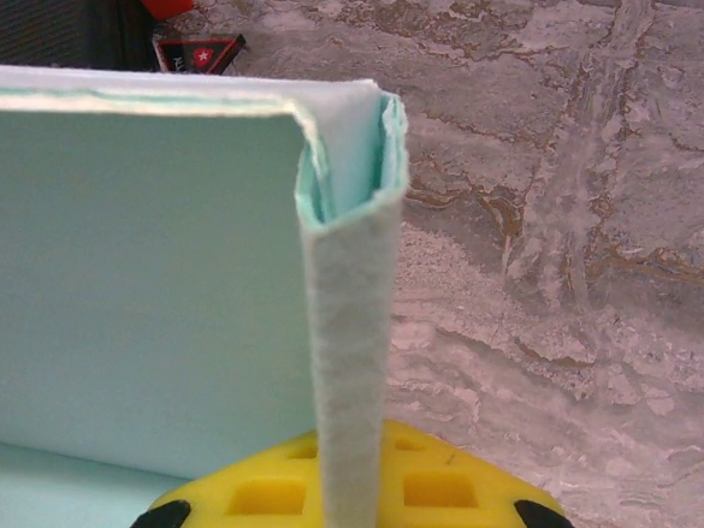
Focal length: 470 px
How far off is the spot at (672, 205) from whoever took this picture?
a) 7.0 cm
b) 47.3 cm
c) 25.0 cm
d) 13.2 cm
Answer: c
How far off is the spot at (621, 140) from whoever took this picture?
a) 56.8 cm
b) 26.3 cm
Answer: b
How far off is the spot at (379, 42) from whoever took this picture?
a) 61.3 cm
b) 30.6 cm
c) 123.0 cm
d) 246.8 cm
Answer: b
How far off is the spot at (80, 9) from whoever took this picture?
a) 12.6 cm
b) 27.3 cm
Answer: b
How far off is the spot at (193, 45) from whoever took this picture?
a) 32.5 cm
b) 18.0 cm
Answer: a
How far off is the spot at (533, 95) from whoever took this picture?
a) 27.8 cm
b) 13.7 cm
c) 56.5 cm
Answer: a
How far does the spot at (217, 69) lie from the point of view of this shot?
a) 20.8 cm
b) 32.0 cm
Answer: b
